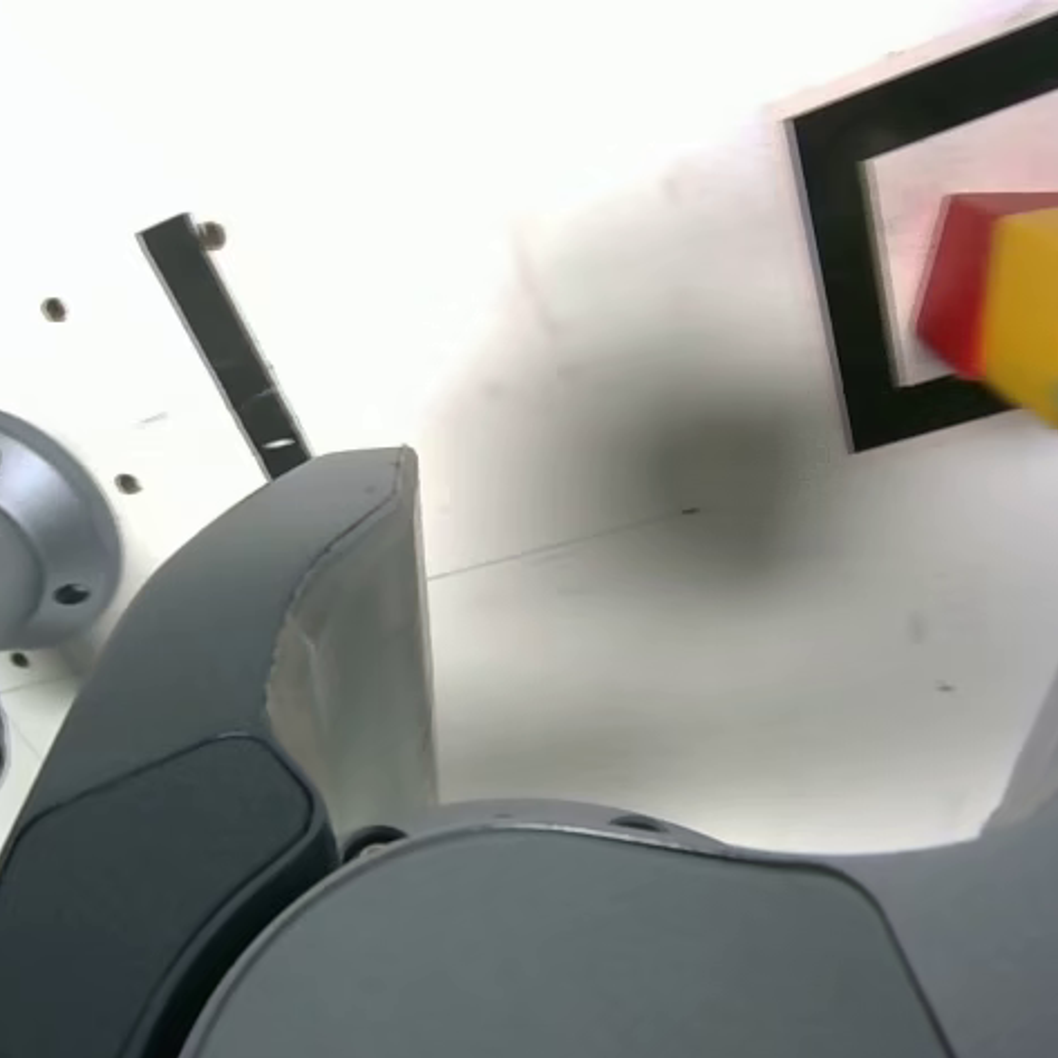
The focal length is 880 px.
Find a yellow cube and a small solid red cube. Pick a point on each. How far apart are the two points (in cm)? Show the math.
Yellow cube: at (1056, 291), depth: about 18.5 cm
Small solid red cube: at (953, 291), depth: about 23.5 cm
Offset in the image plane: about 1.7 cm
Depth offset = 23.5 - 18.5 = 5.0 cm
Total distance = sqrt(offset in the image plane^2 + depth offset^2) = sqrt(1.7^2 + 5.0^2) = 5.3 cm
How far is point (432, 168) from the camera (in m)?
0.26
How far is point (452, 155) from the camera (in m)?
0.25
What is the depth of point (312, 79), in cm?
24.7
